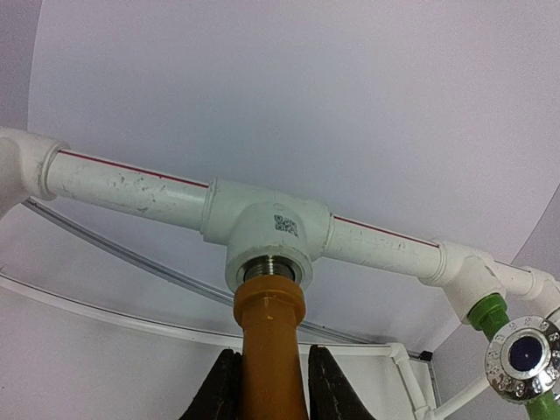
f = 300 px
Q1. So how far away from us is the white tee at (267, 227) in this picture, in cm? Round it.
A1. 13 cm

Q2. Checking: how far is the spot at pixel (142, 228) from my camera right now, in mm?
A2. 605 mm

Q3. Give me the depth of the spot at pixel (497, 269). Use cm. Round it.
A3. 19 cm

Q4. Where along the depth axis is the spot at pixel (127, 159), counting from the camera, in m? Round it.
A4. 0.54 m

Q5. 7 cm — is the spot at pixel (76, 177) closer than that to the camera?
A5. no

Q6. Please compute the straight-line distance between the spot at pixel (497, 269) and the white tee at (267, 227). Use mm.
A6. 197 mm

